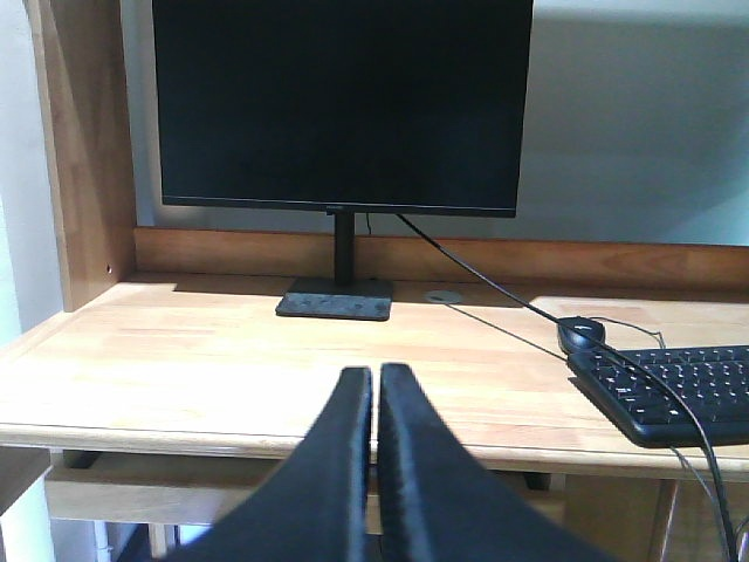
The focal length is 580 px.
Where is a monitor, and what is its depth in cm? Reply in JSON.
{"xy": [341, 104], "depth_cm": 87.0}
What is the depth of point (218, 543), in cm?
6.1
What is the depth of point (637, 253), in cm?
104.9
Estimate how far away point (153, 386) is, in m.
0.65
